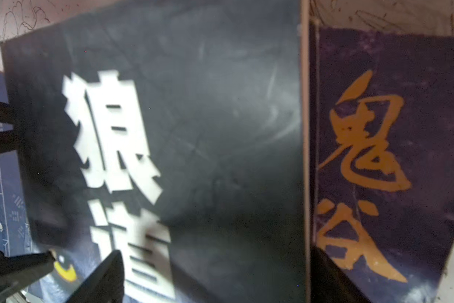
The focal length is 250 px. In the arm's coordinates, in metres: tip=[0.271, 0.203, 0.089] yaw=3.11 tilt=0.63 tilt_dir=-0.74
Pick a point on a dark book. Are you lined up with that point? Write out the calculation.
Dark book: pixel (154, 90)
Going straight down, the gripper lands at: (210, 264)
Gap right in the picture: about -0.008 m
Gap up in the picture: about 0.061 m
Picture right, in the arm's axes = (cos(yaw), sin(yaw)) = (cos(3.11), sin(3.11)) = (-1.000, 0.032)
Picture up, in the arm's axes = (-sin(yaw), cos(yaw)) = (-0.032, -1.000)
Move = gap right * picture right + gap up * picture up = -0.008 * (-1.000, 0.032) + 0.061 * (-0.032, -1.000) = (0.006, -0.061) m
Goal = tip + move = (0.271, 0.203) + (0.006, -0.061) = (0.277, 0.142) m
Length of the move = sqrt(0.006^2 + (-0.061)^2) = 0.061 m
Lined up (within 0.02 m)? 0.061 >= 0.02, so no
